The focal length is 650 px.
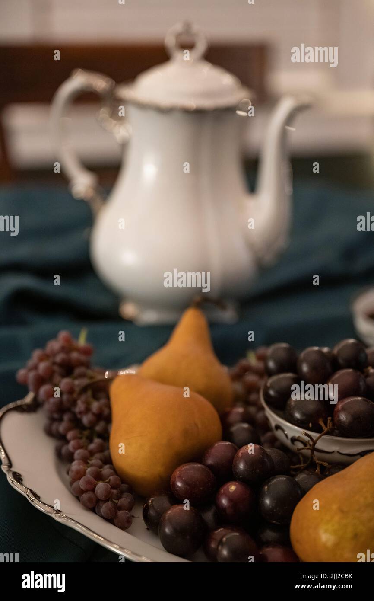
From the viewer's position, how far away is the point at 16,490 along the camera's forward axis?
0.41 metres

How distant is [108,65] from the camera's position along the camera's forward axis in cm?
141

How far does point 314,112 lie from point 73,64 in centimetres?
147

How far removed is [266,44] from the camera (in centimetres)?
148

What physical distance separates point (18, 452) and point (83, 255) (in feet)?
1.32

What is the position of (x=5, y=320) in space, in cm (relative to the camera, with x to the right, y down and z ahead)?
(-18, 2, 66)

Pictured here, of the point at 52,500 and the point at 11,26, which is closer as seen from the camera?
the point at 52,500

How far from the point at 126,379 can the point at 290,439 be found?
11 centimetres

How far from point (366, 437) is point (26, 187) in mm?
866

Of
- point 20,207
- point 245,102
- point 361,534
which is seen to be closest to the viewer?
point 361,534

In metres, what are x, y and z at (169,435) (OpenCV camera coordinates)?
(-0.01, 0.08, 0.37)

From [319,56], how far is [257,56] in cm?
127

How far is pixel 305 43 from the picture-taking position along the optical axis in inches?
99.0

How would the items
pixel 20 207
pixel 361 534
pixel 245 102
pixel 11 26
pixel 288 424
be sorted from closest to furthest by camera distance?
1. pixel 361 534
2. pixel 288 424
3. pixel 245 102
4. pixel 20 207
5. pixel 11 26

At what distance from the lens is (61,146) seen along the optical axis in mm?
744

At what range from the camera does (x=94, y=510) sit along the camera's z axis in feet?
1.20

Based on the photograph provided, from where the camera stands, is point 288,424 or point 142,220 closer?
point 288,424

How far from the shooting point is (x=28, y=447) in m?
0.42

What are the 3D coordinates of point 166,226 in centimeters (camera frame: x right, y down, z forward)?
(-2, -7, 65)

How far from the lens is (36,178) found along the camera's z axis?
1440mm

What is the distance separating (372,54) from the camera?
2510 millimetres
